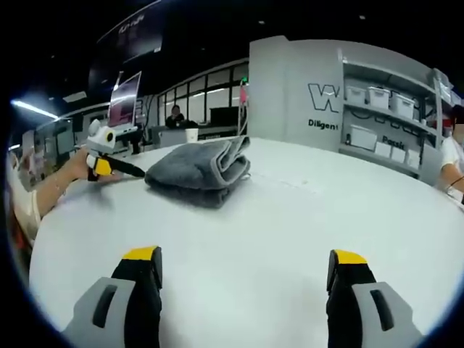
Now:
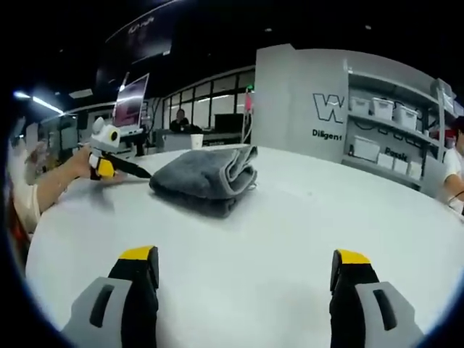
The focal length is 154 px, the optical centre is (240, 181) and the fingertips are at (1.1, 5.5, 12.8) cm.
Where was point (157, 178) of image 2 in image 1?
[152, 173]
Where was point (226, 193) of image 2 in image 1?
[218, 184]
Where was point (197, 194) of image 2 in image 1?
[190, 186]
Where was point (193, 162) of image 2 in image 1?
[186, 155]
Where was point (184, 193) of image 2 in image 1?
[178, 186]
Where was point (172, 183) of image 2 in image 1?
[166, 177]
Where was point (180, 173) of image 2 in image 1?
[174, 167]
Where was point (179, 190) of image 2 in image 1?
[173, 183]
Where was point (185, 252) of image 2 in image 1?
[181, 245]
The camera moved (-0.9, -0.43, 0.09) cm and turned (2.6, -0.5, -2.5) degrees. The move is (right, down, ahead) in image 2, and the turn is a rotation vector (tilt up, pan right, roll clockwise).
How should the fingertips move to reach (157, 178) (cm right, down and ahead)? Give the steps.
In image 1: (152, 173)
Lens distortion: too large to triangulate
Depth: about 26.2 cm
Right of the camera: about -15.6 cm
Down from the camera: about -0.5 cm
From the fingertips = (right, down, depth) - fingertips = (-15.6, -0.5, 26.2) - (1.1, 5.5, 12.8) = (-16.7, -6.0, 13.4) cm
Between the fingers? no
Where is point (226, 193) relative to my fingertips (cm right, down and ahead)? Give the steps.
In image 1: (218, 184)
Lens distortion: small
With the camera's turn undone = (218, 184) rotated by (-2.6, 0.5, 2.5) degrees = (219, 190)
Shift in x = 219 - 226 = -7 px, too small to triangulate
Depth: about 21.3 cm
Right of the camera = (x - centre x) * depth / focal length = (226 - 240) * 21.3 / 154 = -1.9 cm
Down from the camera = (y - centre y) * depth / focal length = (193 - 181) * 21.3 / 154 = 1.7 cm
From the fingertips = (right, down, depth) - fingertips = (-1.9, 1.7, 21.3) - (1.1, 5.5, 12.8) = (-3.0, -3.8, 8.5) cm
Between the fingers? no
